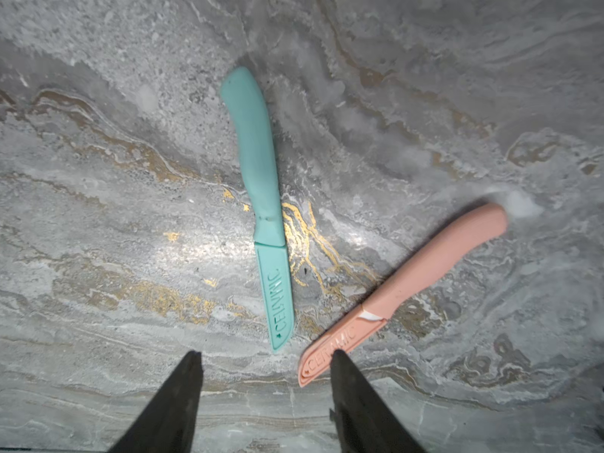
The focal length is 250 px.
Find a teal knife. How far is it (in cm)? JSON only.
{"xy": [241, 95], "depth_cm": 11.8}
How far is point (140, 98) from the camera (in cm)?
13.0
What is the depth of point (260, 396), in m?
0.216
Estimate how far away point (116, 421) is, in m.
0.249
